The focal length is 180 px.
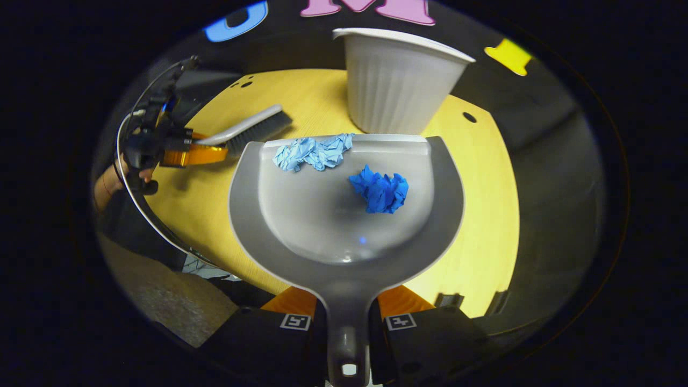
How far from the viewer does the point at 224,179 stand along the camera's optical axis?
306 mm

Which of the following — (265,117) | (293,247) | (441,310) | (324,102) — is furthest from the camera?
(324,102)

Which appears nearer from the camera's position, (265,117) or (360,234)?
(360,234)

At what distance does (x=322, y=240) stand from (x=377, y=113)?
24.5 centimetres

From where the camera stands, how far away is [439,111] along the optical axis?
38.1 cm

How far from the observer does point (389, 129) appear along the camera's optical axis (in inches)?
11.27

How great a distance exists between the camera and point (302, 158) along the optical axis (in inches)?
6.85

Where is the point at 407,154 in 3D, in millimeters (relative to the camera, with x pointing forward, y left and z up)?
(173, -67, 53)

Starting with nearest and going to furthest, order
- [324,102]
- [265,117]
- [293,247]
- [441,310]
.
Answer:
[441,310]
[293,247]
[265,117]
[324,102]

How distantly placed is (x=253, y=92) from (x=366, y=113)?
0.451m

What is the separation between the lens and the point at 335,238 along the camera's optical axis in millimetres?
155

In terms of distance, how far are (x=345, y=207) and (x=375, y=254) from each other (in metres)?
0.057

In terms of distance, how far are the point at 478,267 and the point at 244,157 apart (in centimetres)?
42.4

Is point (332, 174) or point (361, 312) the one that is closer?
point (361, 312)

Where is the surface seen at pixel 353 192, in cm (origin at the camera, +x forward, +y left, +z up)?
(16.8, -0.9, 0.6)

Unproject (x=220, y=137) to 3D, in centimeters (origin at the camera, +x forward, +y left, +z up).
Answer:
(21.1, 20.4, 11.2)

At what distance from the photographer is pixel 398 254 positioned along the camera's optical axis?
140 mm

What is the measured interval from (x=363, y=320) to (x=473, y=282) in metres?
0.294

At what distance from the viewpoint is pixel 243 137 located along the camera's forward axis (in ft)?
0.787

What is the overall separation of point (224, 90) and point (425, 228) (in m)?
0.896

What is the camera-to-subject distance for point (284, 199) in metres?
0.169

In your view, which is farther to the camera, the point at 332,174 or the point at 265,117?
the point at 265,117

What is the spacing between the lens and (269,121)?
0.850ft
